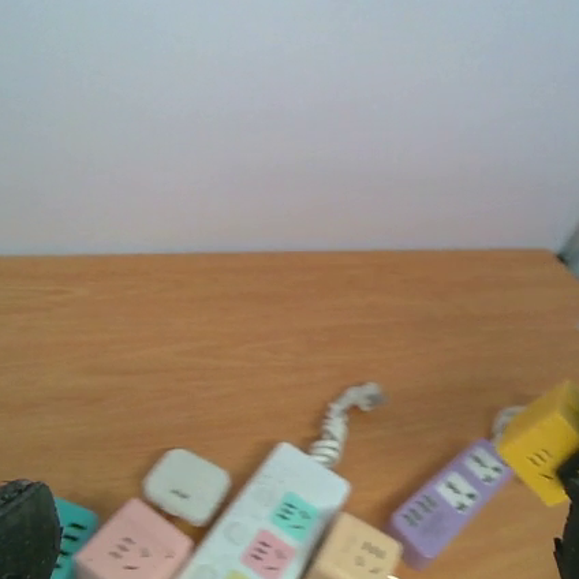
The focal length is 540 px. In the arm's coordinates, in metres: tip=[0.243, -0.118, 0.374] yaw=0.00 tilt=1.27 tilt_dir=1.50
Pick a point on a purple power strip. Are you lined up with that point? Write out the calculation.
Purple power strip: pixel (444, 505)
Spot straight below the gripper: below the picture
Error right in the picture ≈ 0.212 m
Error up in the picture ≈ 0.199 m
Picture right, in the arm's axes = (cos(yaw), sin(yaw)) = (cos(0.00), sin(0.00)) = (1.000, 0.000)
Picture up, in the arm's axes = (-sin(yaw), cos(yaw)) = (0.000, 1.000)
Move = error right * picture right + error up * picture up = 0.212 * (1.000, 0.000) + 0.199 * (0.000, 1.000) = (0.212, 0.199) m
Goal = tip + move = (0.243, -0.118) + (0.212, 0.199) = (0.455, 0.081) m
Distance to move = sqrt(0.212^2 + 0.199^2) = 0.291 m
Lined up (within 0.02 m)? 0.291 >= 0.02, so no
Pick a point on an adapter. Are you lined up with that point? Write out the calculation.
Adapter: pixel (352, 567)
Spot straight below the gripper: below the picture
Error right in the picture ≈ 0.112 m
Error up in the picture ≈ 0.123 m
Picture right, in the arm's axes = (cos(yaw), sin(yaw)) = (cos(0.00), sin(0.00)) = (1.000, 0.000)
Picture up, in the arm's axes = (-sin(yaw), cos(yaw)) = (0.000, 1.000)
Move = error right * picture right + error up * picture up = 0.112 * (1.000, 0.000) + 0.123 * (0.000, 1.000) = (0.112, 0.123) m
Goal = tip + move = (0.243, -0.118) + (0.112, 0.123) = (0.355, 0.005) m
Distance to move = sqrt(0.112^2 + 0.123^2) = 0.166 m
Lined up (within 0.02 m)? 0.166 >= 0.02, so no
